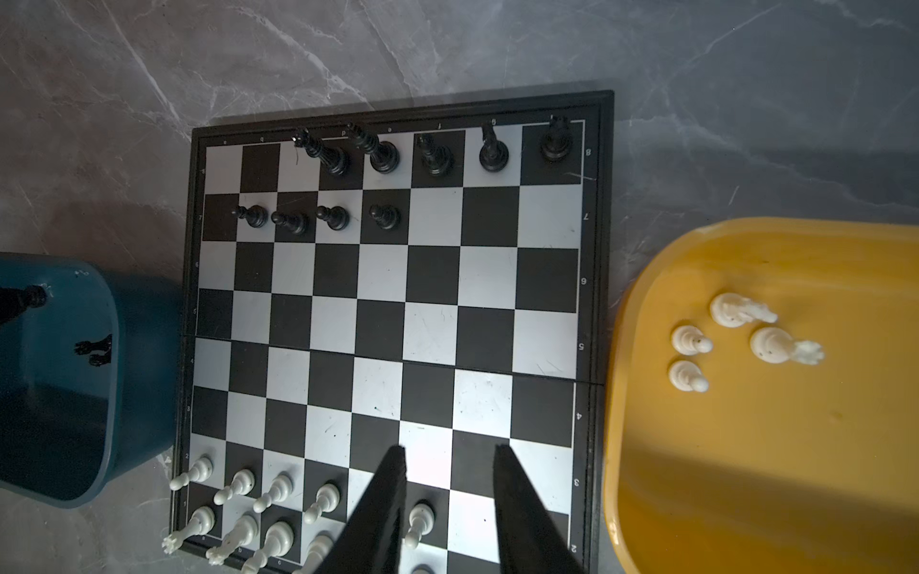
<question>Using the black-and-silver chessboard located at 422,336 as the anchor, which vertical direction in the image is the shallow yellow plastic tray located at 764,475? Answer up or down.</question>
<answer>down</answer>
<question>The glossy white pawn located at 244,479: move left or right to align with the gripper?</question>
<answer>right</answer>
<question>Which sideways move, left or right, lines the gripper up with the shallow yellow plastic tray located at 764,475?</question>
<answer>right</answer>
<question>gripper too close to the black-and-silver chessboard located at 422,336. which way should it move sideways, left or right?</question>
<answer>right</answer>
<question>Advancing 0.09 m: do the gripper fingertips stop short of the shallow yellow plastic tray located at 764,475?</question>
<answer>no</answer>
